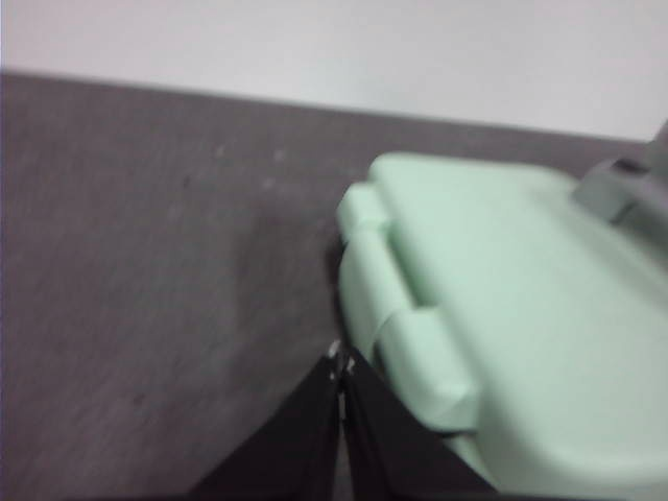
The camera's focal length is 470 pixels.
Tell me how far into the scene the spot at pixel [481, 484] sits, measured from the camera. 2.7 in
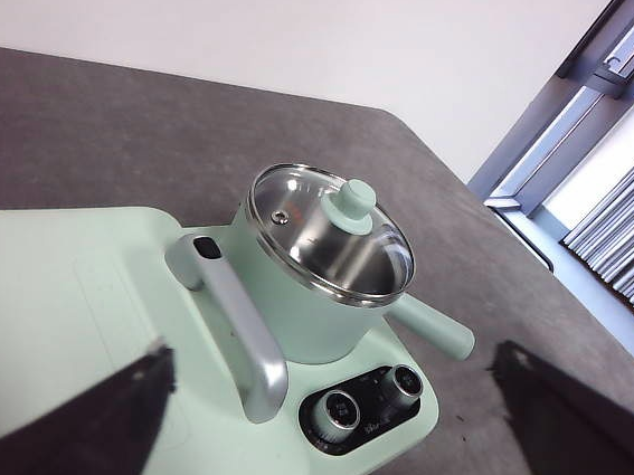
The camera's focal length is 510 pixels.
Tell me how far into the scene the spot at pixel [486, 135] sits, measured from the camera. 61.0 in
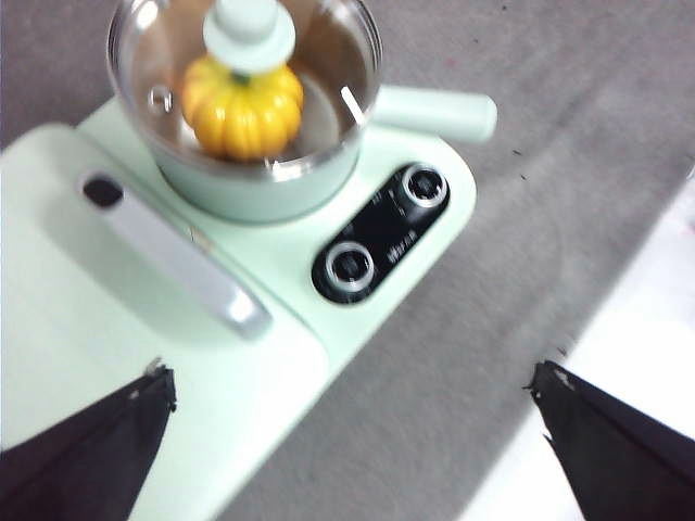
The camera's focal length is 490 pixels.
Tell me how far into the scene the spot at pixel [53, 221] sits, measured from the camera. 11.9 in
